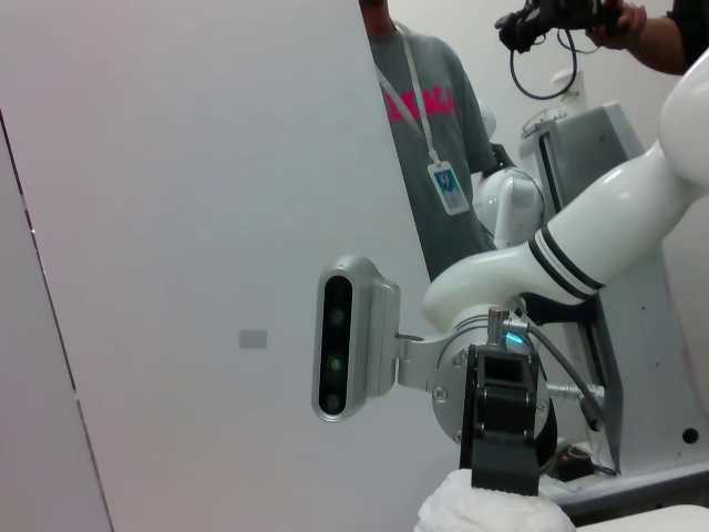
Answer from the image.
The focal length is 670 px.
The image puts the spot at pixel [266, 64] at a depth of 72.0 cm.
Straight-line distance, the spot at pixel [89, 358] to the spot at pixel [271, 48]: 38.3 cm.
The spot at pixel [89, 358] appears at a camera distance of 72.3 cm.
